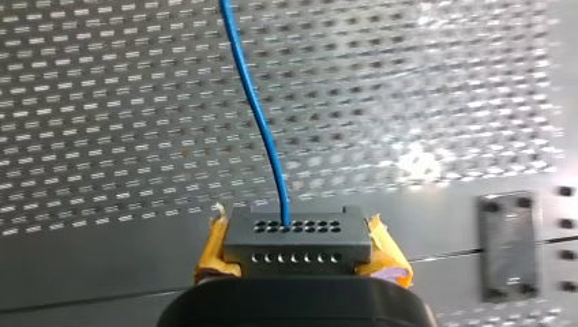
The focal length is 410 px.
### Compare the depth of the spot at 56,25 and the spot at 251,300. Which is farther?
The spot at 56,25 is deeper.

### How far from the camera would you say the spot at 394,128 is? (in inches)
Approximately 14.6 in.

### Give the depth of the spot at 311,194 relative to the camera. (in inches)
The spot at 311,194 sits about 14.6 in away.

